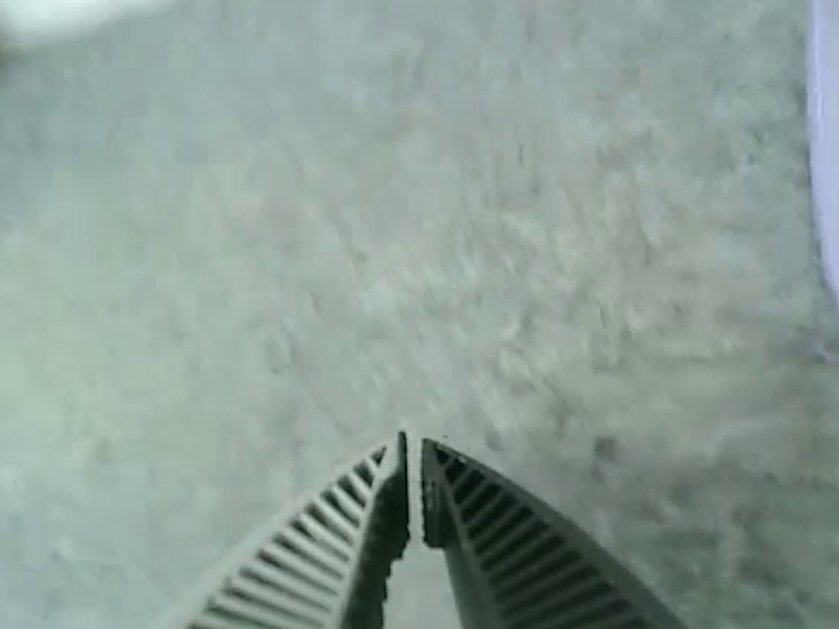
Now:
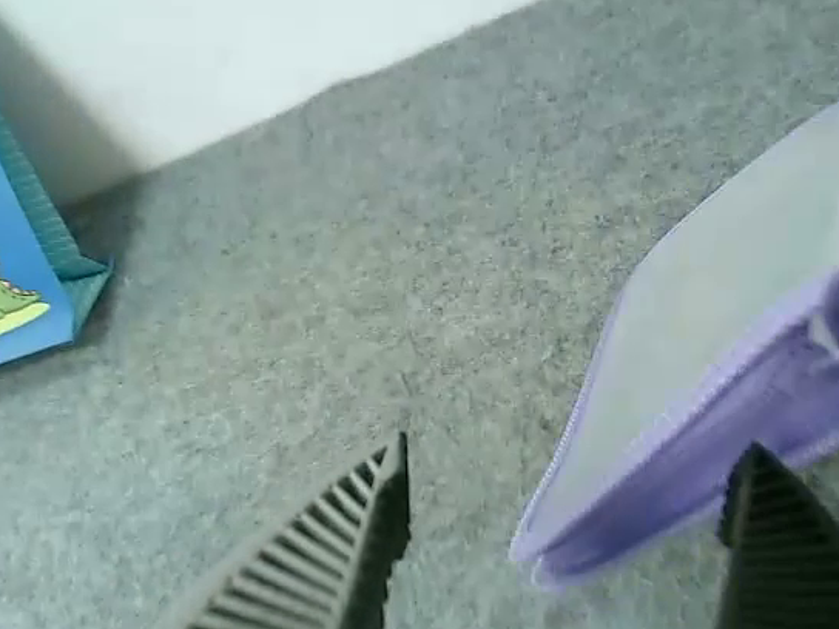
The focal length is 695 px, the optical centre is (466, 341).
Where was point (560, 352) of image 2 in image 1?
[524, 330]
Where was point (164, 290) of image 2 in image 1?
out of view
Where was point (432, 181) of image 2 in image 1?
[373, 87]
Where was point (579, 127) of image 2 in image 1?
[580, 30]
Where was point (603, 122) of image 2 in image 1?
[614, 26]
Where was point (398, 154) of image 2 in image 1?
[334, 53]
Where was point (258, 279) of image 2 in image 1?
[119, 198]
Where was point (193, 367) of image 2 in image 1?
[7, 309]
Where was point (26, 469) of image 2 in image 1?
out of view
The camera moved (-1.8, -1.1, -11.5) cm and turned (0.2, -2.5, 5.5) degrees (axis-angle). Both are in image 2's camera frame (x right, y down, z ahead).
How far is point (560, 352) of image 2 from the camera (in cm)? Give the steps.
Match in image 1: (524, 330)
Lens distortion: small
Without the rotation = (524, 330) rotated by (-0.2, 2.5, -5.5) degrees = (553, 325)
Parallax in y = 325 - 352 = -27 px
Pixels from centre = 325 - 341 = -16 px
Depth = (focal length × move down - pixels from centre × move ahead) / parallax = (695 × (-1.1) - (-16) × (-11.5)) / (-27) = (-764.5 - 184) / (-27) = -948.5 / (-27) = 35.1 cm
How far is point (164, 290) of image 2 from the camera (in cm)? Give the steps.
Match in image 1: out of view, so can't triangulate
Estimated depth ≈ 46.8 cm
